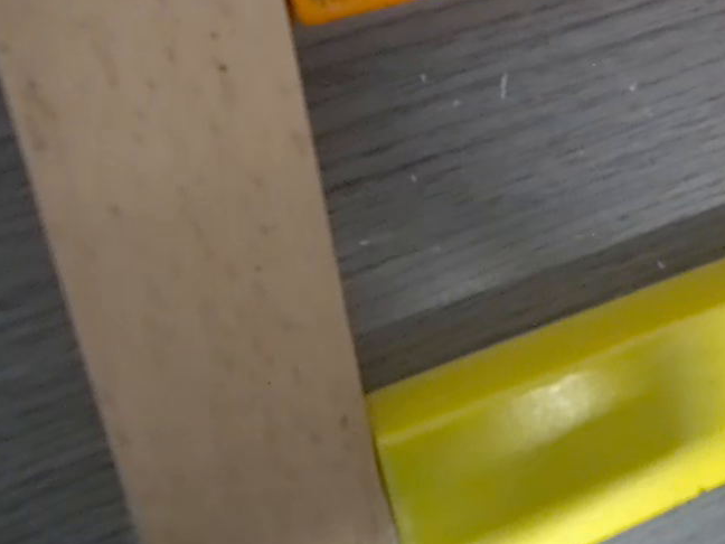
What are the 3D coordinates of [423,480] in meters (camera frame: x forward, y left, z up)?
(0.104, -0.009, -0.026)

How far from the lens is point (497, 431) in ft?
0.344

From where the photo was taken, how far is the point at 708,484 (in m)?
0.114

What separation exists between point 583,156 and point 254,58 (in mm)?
54

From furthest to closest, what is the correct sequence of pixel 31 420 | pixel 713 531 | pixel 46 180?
pixel 713 531
pixel 31 420
pixel 46 180

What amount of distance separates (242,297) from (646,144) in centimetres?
6.6

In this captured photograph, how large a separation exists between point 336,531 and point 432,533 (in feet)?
0.044

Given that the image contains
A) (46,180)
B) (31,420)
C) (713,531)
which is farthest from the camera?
(713,531)

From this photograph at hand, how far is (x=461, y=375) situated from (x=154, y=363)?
42mm

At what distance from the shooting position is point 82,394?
108 mm

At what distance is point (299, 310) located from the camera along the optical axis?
0.093 m

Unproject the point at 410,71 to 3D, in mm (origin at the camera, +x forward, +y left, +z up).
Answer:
(103, -7, 26)

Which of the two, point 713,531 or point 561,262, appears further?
point 713,531

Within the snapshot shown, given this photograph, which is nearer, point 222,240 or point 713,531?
point 222,240

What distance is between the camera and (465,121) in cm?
10.6

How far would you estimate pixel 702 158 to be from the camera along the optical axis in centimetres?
11.6

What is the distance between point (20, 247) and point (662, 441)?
9.2 centimetres

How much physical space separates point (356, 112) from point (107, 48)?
34mm

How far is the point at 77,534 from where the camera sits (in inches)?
4.47

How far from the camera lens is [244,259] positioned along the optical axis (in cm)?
9.1

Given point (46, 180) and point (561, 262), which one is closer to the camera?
point (46, 180)

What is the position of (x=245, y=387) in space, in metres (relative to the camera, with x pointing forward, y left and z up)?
(0.095, 0.013, -0.013)

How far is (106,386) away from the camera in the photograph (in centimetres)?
9.2
